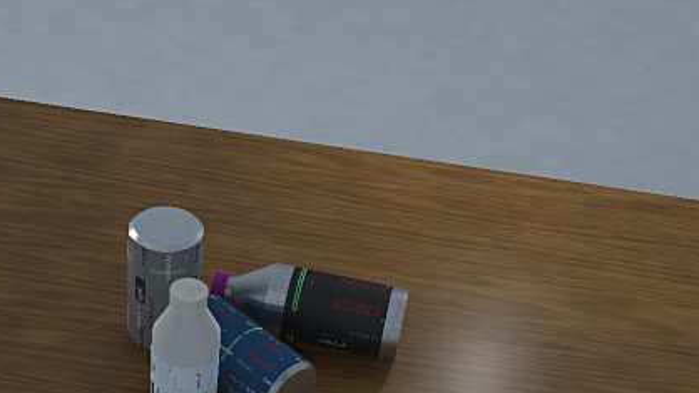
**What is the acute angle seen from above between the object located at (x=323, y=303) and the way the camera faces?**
around 85 deg

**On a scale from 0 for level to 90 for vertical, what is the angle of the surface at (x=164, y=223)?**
around 0 deg

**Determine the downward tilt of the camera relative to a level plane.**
around 34 deg

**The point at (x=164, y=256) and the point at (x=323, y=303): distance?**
around 15 centimetres

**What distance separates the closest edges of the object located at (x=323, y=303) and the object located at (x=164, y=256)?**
around 1 centimetre

